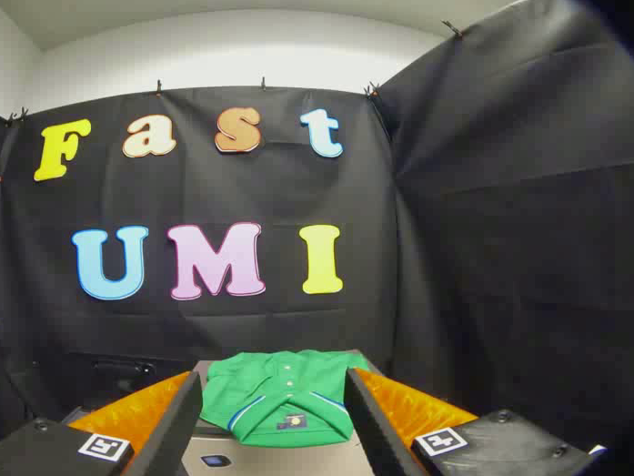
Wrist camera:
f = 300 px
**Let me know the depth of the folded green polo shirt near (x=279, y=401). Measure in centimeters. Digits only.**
40.7

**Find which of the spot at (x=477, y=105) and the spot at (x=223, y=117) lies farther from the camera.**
spot at (x=223, y=117)

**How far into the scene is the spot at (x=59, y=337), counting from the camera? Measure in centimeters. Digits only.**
88.2

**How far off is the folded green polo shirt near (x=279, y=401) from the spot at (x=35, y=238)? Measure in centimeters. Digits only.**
138.3

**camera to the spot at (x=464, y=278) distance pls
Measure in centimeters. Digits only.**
102.4

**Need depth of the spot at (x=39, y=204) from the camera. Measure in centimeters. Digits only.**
95.5

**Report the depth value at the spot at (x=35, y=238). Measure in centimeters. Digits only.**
92.2

